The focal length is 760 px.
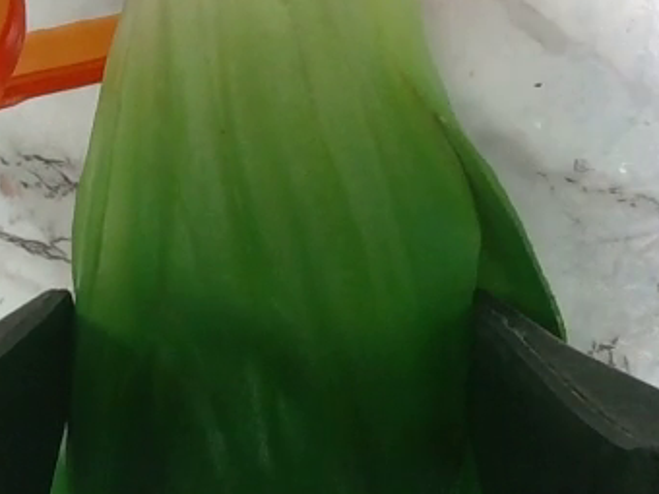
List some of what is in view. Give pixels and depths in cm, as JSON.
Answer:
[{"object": "green-white leafy veg", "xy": [254, 31], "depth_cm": 11.6}]

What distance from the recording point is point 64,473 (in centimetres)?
13.0

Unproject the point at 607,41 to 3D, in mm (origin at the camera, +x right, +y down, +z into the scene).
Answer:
(58, -43, 158)

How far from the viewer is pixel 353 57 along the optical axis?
119 mm

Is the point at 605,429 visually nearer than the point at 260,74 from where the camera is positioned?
Yes

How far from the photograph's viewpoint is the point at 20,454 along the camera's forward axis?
116 millimetres

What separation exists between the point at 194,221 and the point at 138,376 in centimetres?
2.7

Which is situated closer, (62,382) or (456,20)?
(62,382)

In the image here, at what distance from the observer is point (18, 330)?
0.121 metres

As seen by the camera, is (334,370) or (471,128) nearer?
(334,370)

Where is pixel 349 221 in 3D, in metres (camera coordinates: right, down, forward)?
(0.003, -0.004, 0.118)

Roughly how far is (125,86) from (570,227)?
4.01 inches

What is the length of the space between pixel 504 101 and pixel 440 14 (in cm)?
2.3

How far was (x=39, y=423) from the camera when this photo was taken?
12.4cm

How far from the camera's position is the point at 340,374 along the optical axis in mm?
120

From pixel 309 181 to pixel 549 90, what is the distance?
72mm

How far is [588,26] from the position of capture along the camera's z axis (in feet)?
0.517

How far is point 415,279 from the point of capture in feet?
0.402
